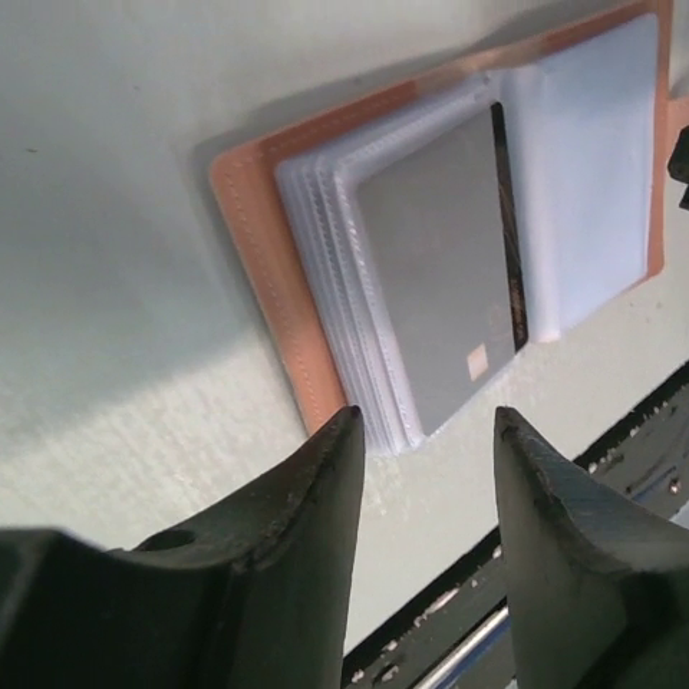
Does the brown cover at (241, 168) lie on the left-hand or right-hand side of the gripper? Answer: left
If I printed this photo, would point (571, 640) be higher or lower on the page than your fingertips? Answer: lower
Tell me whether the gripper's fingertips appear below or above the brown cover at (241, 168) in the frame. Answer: below
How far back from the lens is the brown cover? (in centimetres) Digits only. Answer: 13.8
